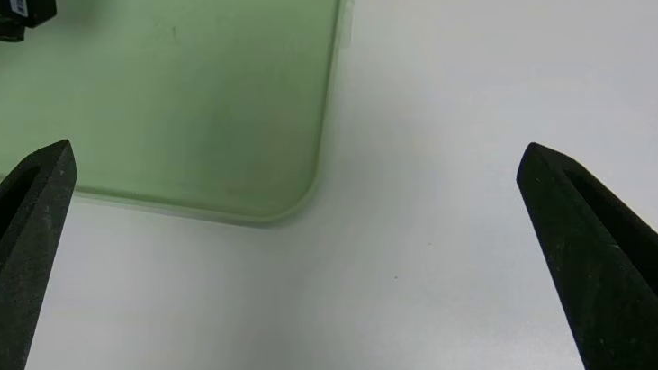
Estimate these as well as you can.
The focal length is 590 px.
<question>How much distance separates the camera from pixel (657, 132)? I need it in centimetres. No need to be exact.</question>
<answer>32 centimetres</answer>
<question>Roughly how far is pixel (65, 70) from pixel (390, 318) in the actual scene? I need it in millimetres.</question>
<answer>262 millimetres</answer>
